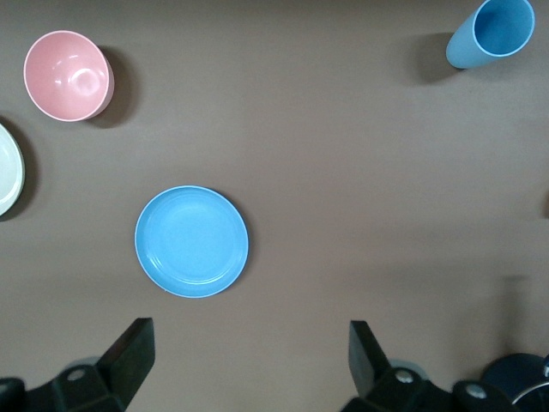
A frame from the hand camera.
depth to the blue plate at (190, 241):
58.9 centimetres
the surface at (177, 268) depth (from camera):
59.7 centimetres
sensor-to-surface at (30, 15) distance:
55.1 centimetres
